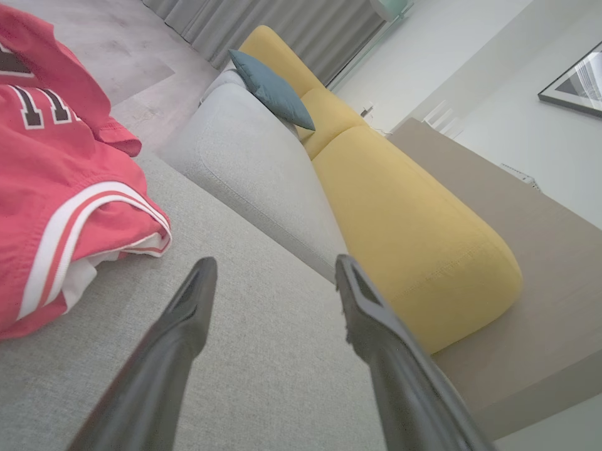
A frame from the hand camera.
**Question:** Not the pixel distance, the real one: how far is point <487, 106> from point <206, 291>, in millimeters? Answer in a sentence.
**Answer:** Point <487, 106> and point <206, 291> are 2238 mm apart.

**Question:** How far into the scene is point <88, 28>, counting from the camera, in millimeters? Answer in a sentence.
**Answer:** In this image, the depth of point <88, 28> is roughly 1486 mm.

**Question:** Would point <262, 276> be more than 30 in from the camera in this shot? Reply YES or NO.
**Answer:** NO.

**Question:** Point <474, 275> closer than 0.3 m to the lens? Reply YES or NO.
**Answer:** NO.

